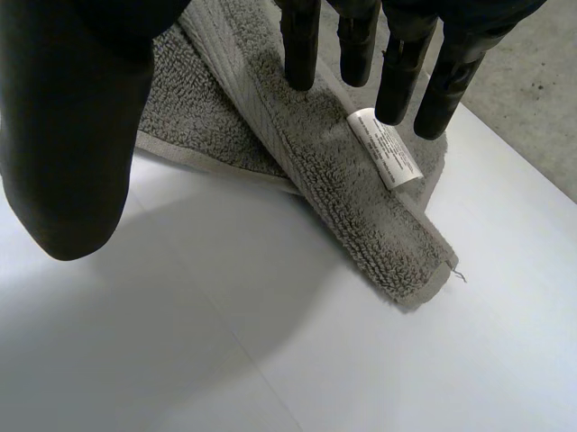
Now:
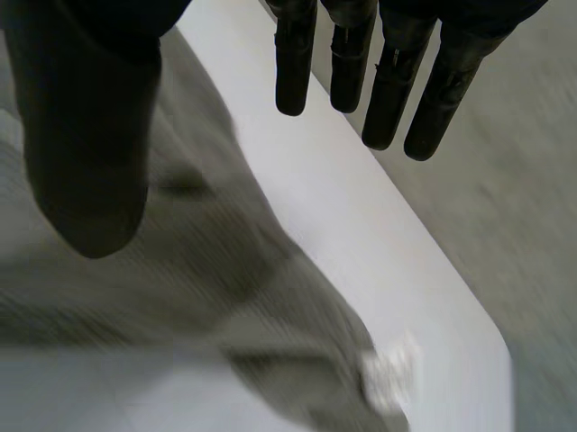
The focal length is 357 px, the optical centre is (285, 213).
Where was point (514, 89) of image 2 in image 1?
out of view
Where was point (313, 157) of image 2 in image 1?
[473, 168]
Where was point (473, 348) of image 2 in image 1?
out of view
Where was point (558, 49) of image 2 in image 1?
out of view
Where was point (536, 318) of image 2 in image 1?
out of view
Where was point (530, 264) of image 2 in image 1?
out of view
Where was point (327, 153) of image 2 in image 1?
[482, 160]
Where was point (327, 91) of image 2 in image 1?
hidden
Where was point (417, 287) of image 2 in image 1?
out of view
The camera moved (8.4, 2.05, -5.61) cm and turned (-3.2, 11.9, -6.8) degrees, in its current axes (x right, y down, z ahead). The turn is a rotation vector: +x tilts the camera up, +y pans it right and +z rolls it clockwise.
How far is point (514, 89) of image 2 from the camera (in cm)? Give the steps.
In image 1: out of view, so can't triangulate
Estimated depth ≈ 50.0 cm
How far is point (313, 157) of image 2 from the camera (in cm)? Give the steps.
In image 1: (473, 168)
Lens distortion: small
Without the rotation = (473, 168) rotated by (3.2, -11.9, 6.8) degrees = (392, 169)
Parallax in x = 392 - 313 = 79 px
Pixels from centre = 392 - 285 = 107 px
Depth = (focal length * move right - pixels from centre * move ahead) / parallax = (357 * 8.4 - 107 * (-5.61)) / 79 = (2998.8 - (-600.27)) / 79 = 3599.07 / 79 = 45.6 cm
